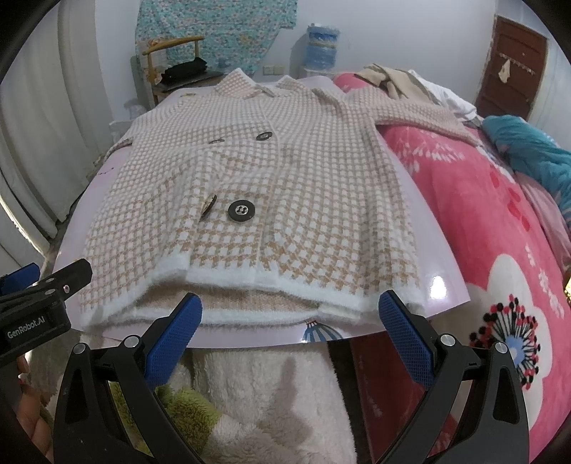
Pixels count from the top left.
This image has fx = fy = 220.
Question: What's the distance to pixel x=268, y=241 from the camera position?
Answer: 19.5 centimetres

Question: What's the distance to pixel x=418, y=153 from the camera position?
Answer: 32.6 centimetres

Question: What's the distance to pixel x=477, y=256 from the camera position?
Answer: 19.7 centimetres

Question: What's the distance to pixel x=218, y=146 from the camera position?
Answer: 28.6 centimetres

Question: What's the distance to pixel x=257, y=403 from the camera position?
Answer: 13.6 centimetres

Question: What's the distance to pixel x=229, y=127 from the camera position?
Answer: 34.5 centimetres

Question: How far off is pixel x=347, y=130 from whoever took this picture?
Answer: 36.1 centimetres

